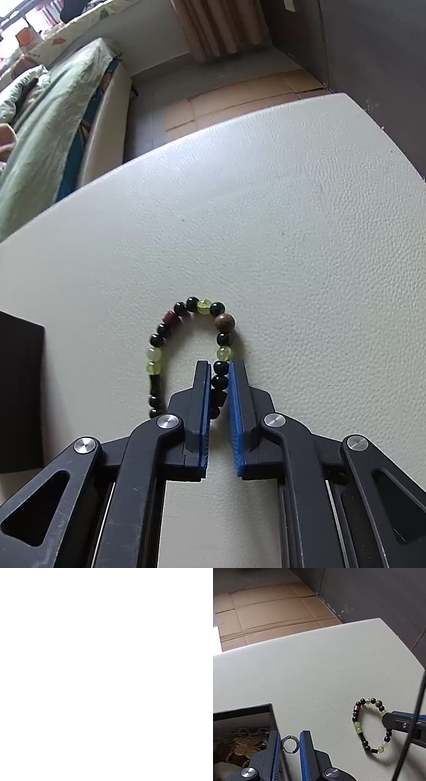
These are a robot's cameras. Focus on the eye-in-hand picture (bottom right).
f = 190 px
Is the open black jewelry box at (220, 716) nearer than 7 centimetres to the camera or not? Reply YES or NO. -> NO
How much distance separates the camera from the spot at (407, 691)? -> Approx. 27.8 centimetres
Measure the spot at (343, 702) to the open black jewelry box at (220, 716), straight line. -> Approx. 15.5 centimetres
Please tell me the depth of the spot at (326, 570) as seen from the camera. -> Approx. 103.3 centimetres
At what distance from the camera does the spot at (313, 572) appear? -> Approx. 116.2 centimetres
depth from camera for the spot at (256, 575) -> Approx. 129.4 centimetres
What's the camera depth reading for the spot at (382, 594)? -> Approx. 74.9 centimetres
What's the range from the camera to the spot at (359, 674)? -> Approx. 27.8 centimetres
